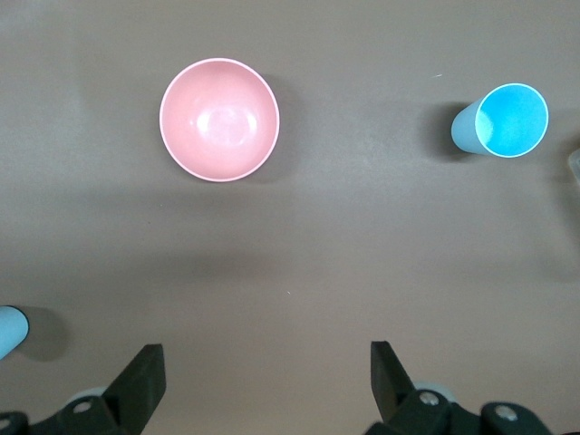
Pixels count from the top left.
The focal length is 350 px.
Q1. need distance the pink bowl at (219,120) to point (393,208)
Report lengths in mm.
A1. 248

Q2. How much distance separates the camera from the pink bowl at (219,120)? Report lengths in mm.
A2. 431

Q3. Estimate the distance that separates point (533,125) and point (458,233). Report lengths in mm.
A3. 153

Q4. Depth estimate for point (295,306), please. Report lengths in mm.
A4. 475

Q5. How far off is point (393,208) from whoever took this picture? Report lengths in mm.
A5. 458

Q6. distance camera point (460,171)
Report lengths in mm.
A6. 451

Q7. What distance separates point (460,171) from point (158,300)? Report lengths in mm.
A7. 436

